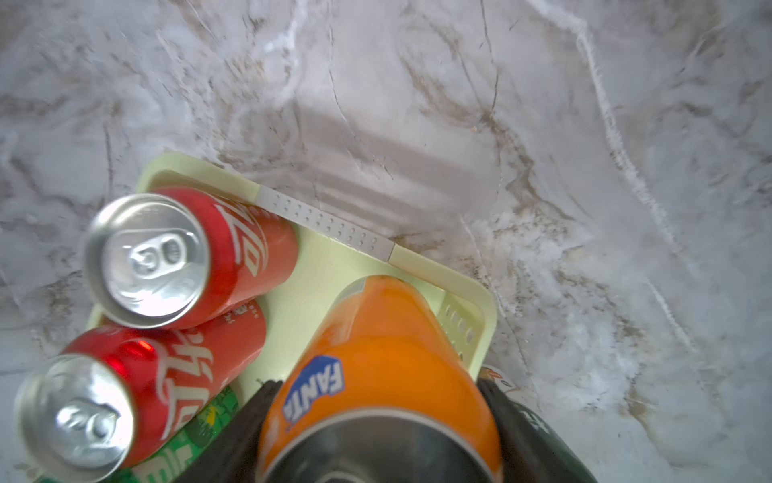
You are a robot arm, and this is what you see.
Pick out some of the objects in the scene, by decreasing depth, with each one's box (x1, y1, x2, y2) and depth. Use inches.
1. light green plastic basket: [136, 153, 497, 404], 9.0 in
2. green can: [103, 387, 239, 483], 6.2 in
3. red Coca-Cola can: [84, 187, 298, 328], 4.7 in
4. red Coca-Cola can: [15, 301, 266, 483], 4.7 in

